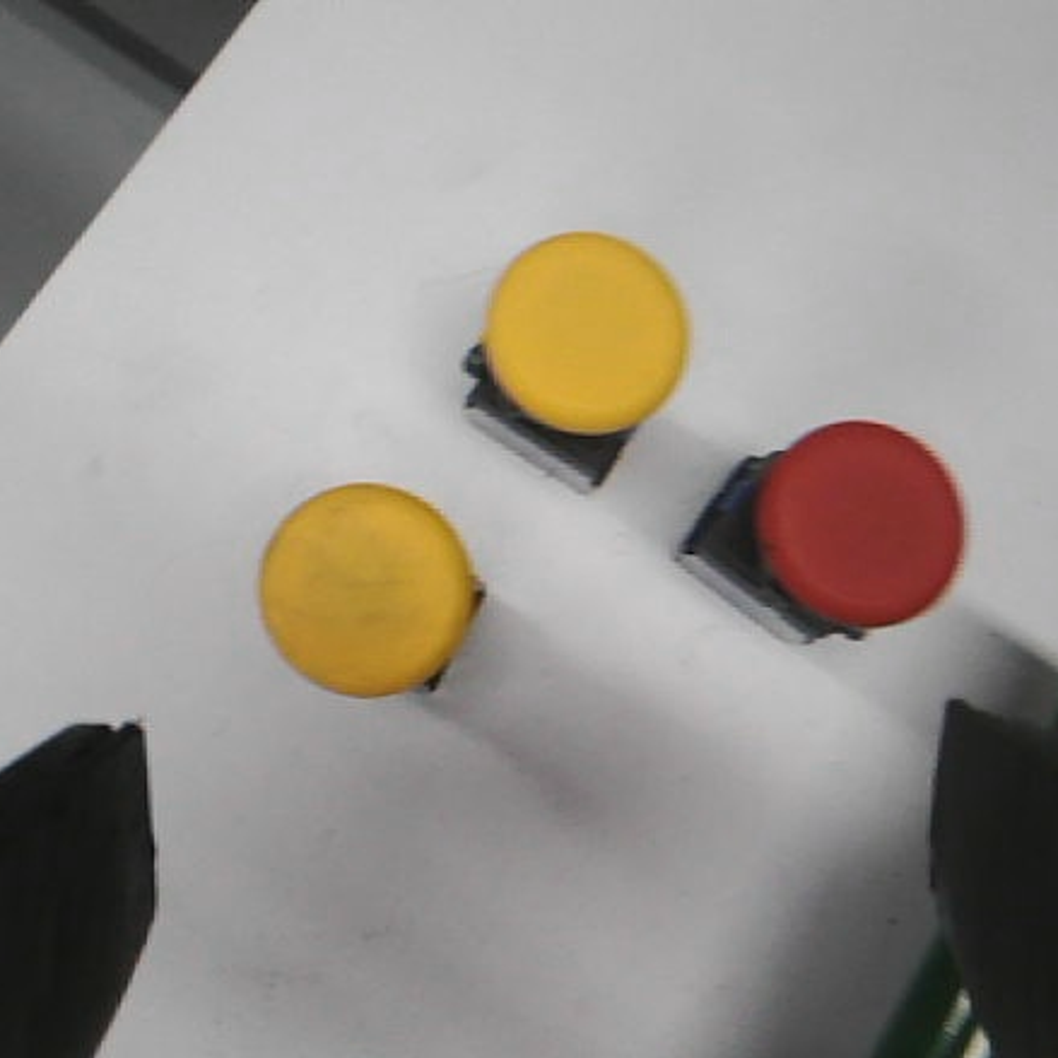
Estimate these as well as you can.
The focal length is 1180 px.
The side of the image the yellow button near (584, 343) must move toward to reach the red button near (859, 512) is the right.
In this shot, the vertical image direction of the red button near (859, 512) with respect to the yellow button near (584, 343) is down.
